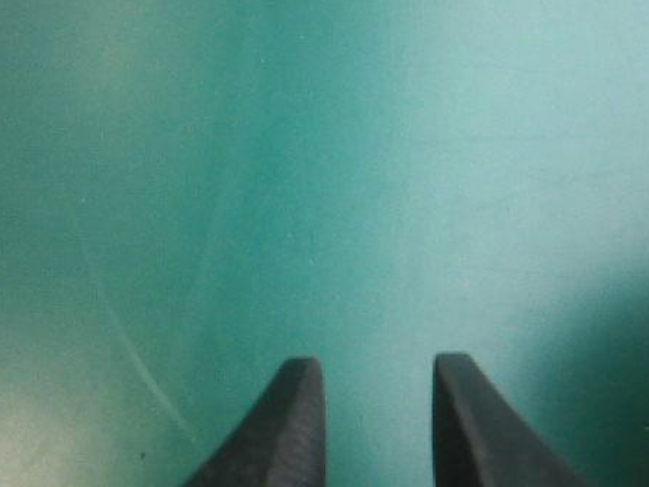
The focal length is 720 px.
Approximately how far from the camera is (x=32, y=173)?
0.261 metres

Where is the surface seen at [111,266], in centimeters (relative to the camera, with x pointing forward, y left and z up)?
(25.3, 7.3, -0.8)

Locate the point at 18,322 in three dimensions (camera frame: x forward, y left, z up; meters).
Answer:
(0.248, 0.101, -0.026)

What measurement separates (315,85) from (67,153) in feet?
0.304

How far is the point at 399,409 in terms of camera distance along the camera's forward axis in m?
0.242

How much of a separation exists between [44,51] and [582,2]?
0.687 ft

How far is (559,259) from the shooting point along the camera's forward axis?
255mm

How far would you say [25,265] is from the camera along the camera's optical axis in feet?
0.828

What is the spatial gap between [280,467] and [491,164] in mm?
200

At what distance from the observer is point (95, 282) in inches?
9.89

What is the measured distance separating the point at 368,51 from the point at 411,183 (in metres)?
0.056

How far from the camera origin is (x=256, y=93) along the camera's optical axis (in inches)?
10.63

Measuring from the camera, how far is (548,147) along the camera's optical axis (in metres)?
0.266

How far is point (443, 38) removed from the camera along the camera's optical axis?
0.910 ft

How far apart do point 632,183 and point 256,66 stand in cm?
14.9

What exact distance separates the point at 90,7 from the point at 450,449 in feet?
0.783

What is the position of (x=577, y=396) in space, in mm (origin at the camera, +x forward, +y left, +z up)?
(243, -86, -52)

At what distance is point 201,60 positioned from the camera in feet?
0.896
